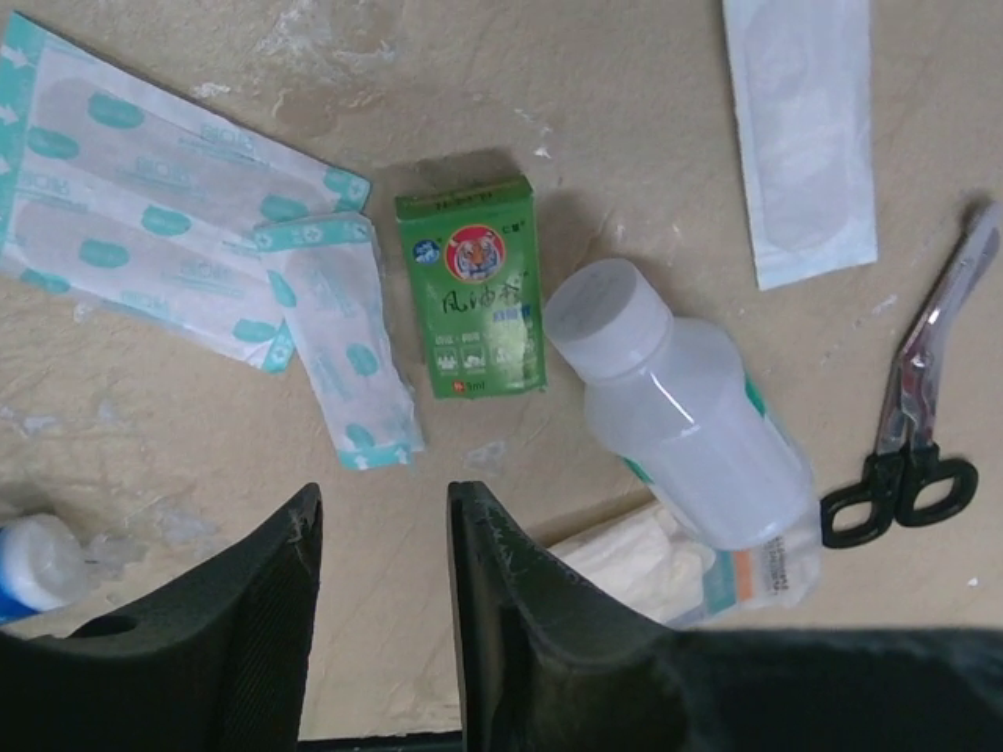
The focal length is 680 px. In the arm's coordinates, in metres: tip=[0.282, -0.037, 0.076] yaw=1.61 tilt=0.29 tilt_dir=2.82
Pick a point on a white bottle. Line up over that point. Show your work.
White bottle: pixel (674, 406)
Going straight down, the gripper lands at: (385, 365)
Error right in the image ≈ 0.073 m
Error up in the image ≈ 0.002 m
Image right, in the arm's axes = (cos(yaw), sin(yaw)) = (cos(1.61), sin(1.61)) = (-0.039, 0.999)
Image up, in the arm's axes = (-sin(yaw), cos(yaw)) = (-0.999, -0.039)
Move = error right × image right + error up × image up = 0.073 × (-0.039, 0.999) + 0.002 × (-0.999, -0.039) = (-0.005, 0.073) m
Target = tip + move = (0.282, -0.037) + (-0.005, 0.073) = (0.277, 0.036) m
Distance to move = √((-0.005)² + 0.073²) = 0.073 m
Already lined up (within 0.02 m)? 0.073 ≥ 0.02, so no
